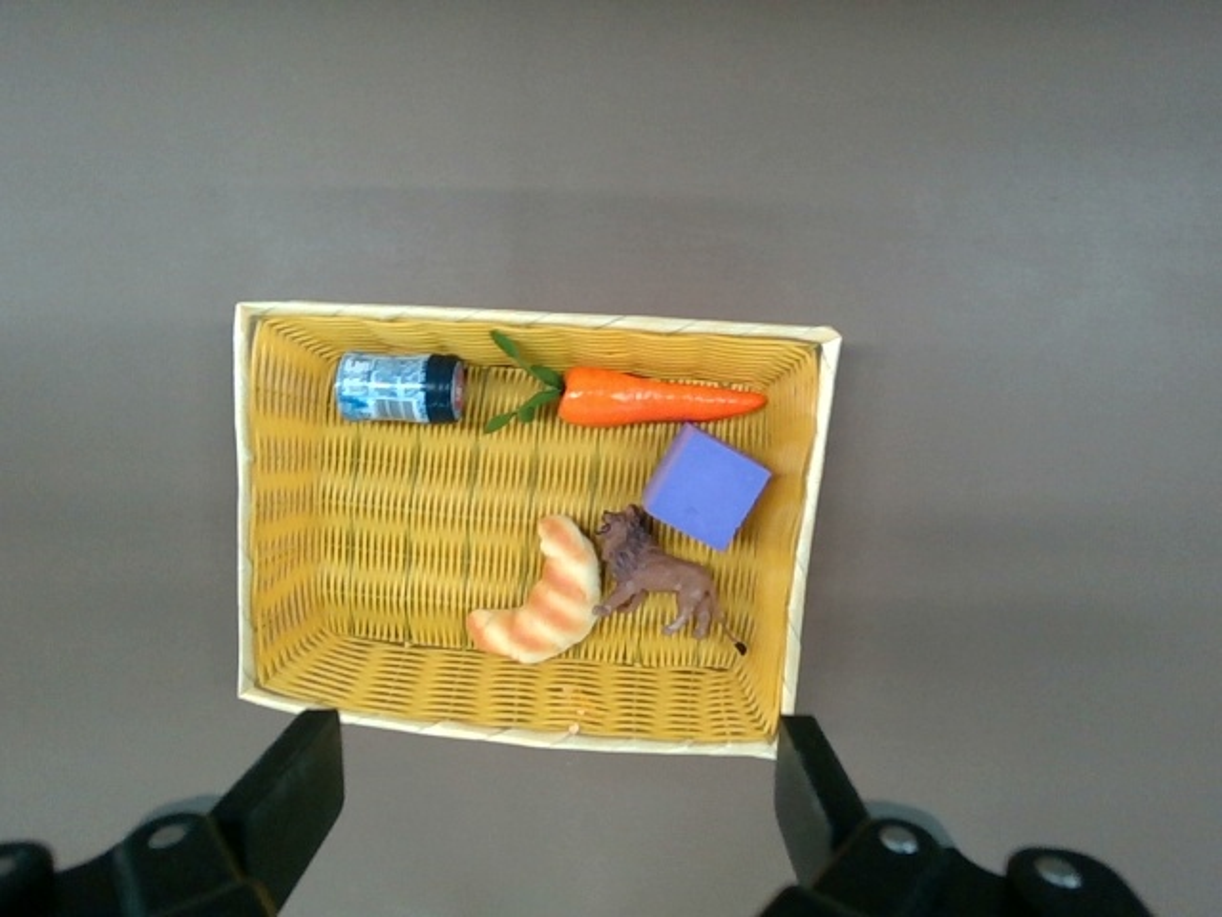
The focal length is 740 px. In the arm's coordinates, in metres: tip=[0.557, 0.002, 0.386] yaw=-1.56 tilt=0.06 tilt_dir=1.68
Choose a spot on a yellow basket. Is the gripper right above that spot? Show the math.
Yellow basket: at (379, 530)
Going straight down, the gripper lands at: (626, 478)
Gap right in the image ≈ -0.188 m
Gap up in the image ≈ -0.038 m
Image right, in the arm's axes = (cos(yaw), sin(yaw)) = (cos(-1.56), sin(-1.56)) = (0.011, -1.000)
Image up, in the arm's axes = (-sin(yaw), cos(yaw)) = (1.000, 0.011)
Move = gap right × image right + gap up × image up = -0.188 × (0.011, -1.000) + (-0.038) × (1.000, 0.011) = (-0.040, 0.188) m
Goal = tip + move = (0.557, 0.002) + (-0.040, 0.188) = (0.517, 0.190) m
Distance to move = √((-0.040)² + 0.188²) = 0.192 m
Lined up (within 0.02 m)? 0.192 ≥ 0.02, so no
